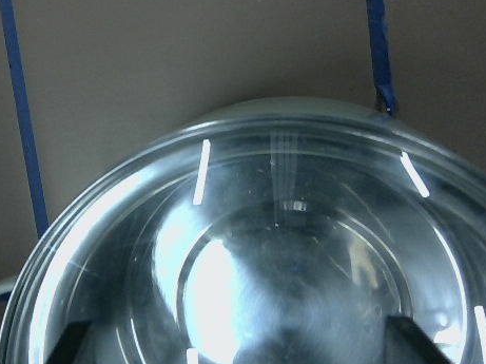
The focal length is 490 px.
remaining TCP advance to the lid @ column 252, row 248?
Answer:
approximately 12.7 centimeters
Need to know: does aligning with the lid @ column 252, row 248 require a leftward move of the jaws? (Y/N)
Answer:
N
